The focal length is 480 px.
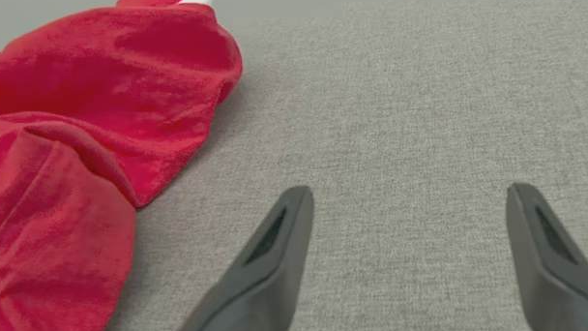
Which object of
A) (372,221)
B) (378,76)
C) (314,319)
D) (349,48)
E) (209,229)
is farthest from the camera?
(349,48)

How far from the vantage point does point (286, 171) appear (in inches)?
8.87

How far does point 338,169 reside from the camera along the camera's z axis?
21.4 cm

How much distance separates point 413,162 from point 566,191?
0.065 metres

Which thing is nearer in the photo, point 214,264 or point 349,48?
point 214,264

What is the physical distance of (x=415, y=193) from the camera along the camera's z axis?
0.189 m

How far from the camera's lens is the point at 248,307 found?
81mm

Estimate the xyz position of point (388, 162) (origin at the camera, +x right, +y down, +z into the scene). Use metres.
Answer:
(0.041, -0.002, 0.208)

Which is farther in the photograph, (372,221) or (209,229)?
(209,229)

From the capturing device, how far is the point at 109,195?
0.194m

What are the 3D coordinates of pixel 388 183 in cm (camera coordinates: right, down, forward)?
(3.9, 0.8, 19.8)

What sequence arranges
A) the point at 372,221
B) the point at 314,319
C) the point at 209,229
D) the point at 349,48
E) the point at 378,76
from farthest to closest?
1. the point at 349,48
2. the point at 378,76
3. the point at 209,229
4. the point at 372,221
5. the point at 314,319

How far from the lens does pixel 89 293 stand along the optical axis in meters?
0.180

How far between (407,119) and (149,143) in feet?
0.398

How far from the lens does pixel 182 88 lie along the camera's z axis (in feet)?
0.792

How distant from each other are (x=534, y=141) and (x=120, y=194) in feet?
0.552

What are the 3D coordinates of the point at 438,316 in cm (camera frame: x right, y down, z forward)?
(4.6, 4.9, 14.8)

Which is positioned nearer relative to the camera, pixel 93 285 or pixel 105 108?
pixel 93 285

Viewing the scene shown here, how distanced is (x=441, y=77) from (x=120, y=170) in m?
0.158

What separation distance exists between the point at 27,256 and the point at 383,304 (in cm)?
11.4

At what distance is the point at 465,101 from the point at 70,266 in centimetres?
17.5

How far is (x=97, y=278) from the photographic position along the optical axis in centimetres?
18.2

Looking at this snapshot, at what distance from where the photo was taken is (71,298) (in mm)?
177
